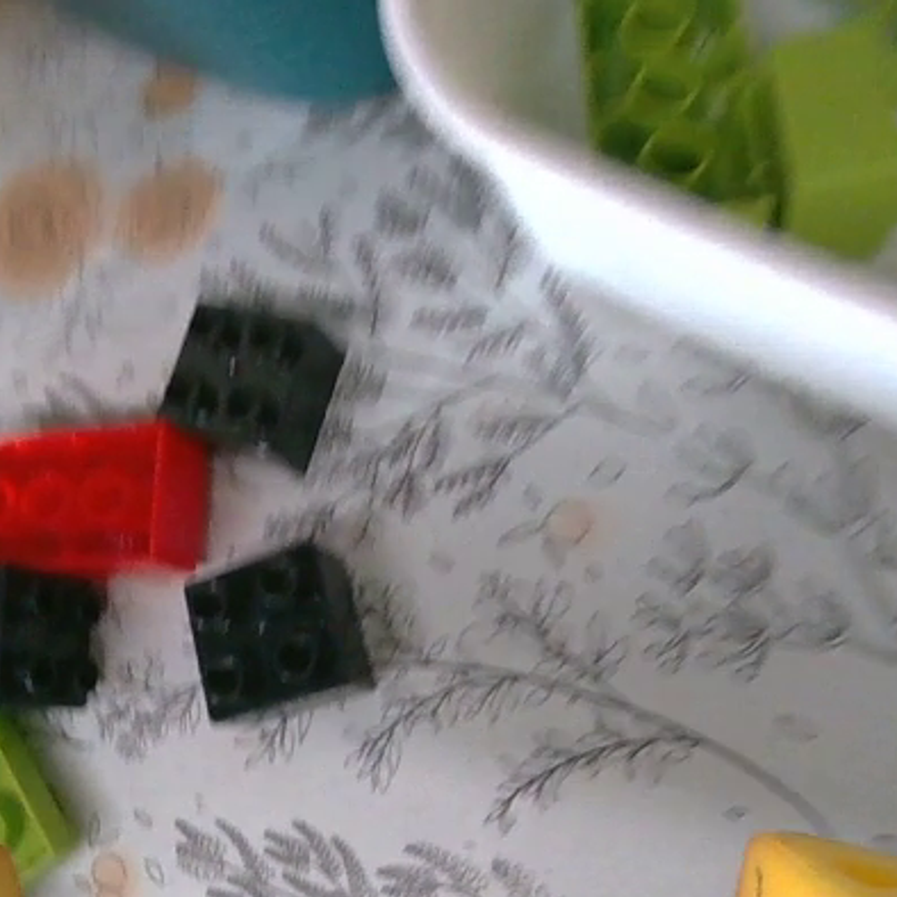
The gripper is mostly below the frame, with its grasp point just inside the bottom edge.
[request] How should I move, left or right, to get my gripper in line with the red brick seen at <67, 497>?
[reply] left
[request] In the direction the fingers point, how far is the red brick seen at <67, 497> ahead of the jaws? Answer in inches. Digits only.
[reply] 4.7
